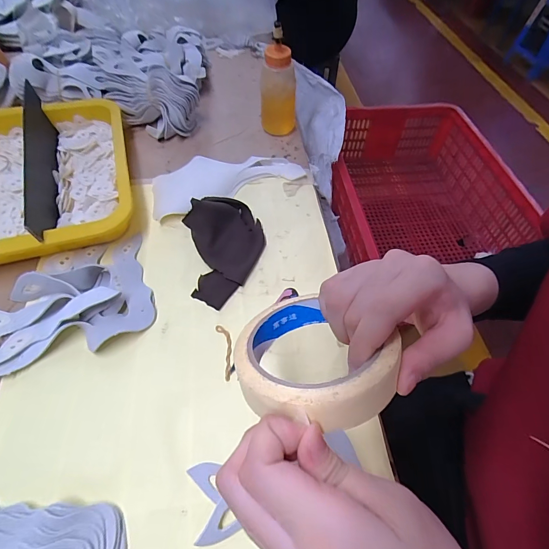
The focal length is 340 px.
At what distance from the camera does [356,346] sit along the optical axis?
18.3 centimetres

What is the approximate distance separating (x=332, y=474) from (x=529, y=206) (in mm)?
861

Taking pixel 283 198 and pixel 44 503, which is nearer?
pixel 44 503

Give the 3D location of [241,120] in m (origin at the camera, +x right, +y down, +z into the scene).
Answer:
(-0.050, -0.240, 0.524)

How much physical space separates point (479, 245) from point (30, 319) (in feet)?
3.143

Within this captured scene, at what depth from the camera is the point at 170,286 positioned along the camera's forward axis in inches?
14.18

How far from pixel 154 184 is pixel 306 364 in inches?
11.75

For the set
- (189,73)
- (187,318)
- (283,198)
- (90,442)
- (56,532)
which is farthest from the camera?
(189,73)

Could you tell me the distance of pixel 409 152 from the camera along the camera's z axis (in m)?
1.062

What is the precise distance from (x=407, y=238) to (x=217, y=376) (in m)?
0.744

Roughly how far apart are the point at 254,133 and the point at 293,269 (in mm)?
251

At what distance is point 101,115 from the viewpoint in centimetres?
47.4

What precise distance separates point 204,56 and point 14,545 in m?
0.670

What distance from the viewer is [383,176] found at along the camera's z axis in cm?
104.3

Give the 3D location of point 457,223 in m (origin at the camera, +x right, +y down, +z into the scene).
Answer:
(0.519, -0.146, 0.924)

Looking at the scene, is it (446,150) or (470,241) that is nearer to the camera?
(470,241)

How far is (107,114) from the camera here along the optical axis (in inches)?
18.58

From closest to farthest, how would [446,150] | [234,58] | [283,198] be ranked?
[283,198], [234,58], [446,150]

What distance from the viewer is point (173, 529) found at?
9.96 inches

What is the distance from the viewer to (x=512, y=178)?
796 mm

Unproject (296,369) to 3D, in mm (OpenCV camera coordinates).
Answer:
(21, 87, 315)

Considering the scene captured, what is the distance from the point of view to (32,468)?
0.275 metres

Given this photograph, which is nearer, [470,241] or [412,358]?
[412,358]
